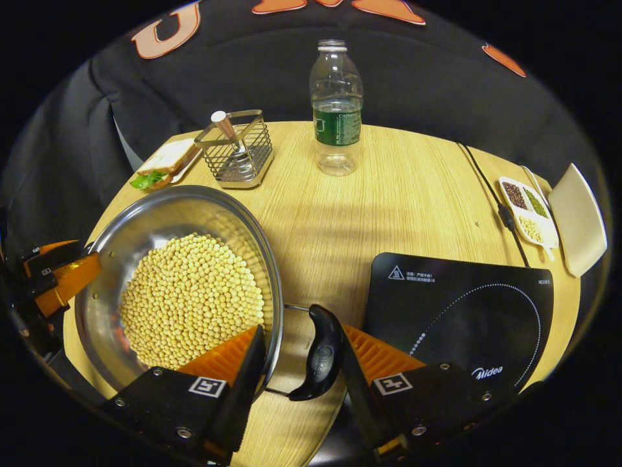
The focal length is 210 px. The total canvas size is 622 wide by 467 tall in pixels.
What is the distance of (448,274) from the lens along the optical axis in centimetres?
16.5

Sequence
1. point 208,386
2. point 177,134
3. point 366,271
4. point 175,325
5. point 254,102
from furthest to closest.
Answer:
1. point 177,134
2. point 254,102
3. point 366,271
4. point 175,325
5. point 208,386

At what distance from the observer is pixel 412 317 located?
149 millimetres

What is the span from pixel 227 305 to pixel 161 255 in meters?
0.11

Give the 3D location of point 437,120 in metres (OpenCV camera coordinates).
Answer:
(0.329, -0.326, 0.389)

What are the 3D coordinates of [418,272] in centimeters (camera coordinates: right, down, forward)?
(9.8, 3.9, 17.1)

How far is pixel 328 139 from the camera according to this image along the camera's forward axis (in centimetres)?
25.9

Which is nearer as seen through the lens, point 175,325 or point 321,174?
point 175,325

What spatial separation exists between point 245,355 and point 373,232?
0.698 ft

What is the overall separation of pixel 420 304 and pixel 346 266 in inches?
3.94

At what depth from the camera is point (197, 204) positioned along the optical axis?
181 mm

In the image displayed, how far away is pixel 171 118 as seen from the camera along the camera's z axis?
1.569 ft

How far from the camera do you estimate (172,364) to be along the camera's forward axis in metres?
0.12

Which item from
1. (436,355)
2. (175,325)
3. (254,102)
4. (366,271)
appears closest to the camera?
(436,355)

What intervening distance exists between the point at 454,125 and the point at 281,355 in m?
0.65

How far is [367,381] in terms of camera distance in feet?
0.23

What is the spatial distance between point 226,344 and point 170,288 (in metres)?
0.13

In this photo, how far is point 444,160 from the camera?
33.8cm

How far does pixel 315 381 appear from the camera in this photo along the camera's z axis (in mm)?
92

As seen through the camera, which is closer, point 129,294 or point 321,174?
point 129,294

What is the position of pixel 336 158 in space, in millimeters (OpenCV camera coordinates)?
(39, -123, 288)

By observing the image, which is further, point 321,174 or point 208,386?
point 321,174

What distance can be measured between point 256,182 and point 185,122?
1.635ft
